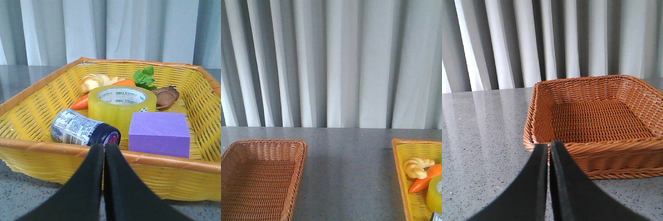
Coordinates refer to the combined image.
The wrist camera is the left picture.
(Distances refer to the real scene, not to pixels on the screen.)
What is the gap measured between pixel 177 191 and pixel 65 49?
64.6 centimetres

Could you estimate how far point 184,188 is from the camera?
0.704ft

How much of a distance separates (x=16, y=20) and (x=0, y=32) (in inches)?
2.50

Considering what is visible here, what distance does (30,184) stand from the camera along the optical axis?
0.263m

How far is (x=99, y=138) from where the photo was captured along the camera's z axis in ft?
0.870

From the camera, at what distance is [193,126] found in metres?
0.369

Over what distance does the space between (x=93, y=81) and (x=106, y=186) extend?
1.123 ft

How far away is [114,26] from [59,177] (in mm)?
556

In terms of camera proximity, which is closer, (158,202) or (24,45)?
(158,202)

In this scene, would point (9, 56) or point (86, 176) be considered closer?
point (86, 176)

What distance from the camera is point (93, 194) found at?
70 mm

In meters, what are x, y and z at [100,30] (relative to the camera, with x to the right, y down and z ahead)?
(-0.032, -0.253, 0.717)

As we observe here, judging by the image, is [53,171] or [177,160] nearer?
[177,160]

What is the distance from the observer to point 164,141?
9.21 inches

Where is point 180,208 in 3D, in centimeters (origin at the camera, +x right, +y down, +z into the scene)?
(7.1, 10.0, 23.9)

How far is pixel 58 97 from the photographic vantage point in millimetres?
392

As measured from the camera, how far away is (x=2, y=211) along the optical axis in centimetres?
23.0
